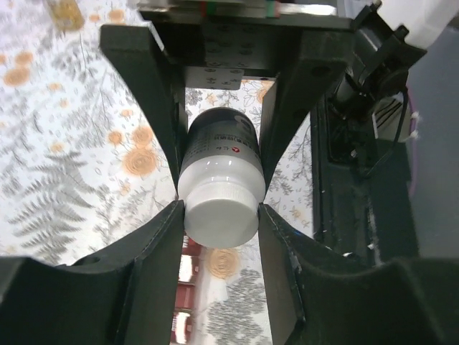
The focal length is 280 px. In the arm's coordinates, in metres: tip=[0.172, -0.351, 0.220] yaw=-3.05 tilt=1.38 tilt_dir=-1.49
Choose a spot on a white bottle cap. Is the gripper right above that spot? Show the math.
White bottle cap: at (220, 208)
Going straight down, the gripper lands at: (221, 209)
Offset right in the image ≈ 0.000 m
Offset up in the image ≈ -0.005 m
Image right, in the arm's axes = (cos(yaw), sin(yaw)) = (cos(-3.05), sin(-3.05)) = (-0.996, -0.091)
Image up, in the arm's axes = (-sin(yaw), cos(yaw)) = (0.091, -0.996)
Move = offset right × image right + offset up × image up = 0.000 × (-0.996, -0.091) + (-0.005) × (0.091, -0.996) = (0.000, 0.005) m
New position = tip + move = (0.172, -0.351) + (0.000, 0.005) = (0.172, -0.346) m
Distance to move = √(0.000² + 0.005²) = 0.005 m
Lined up (within 0.02 m)? 0.005 < 0.02, so yes
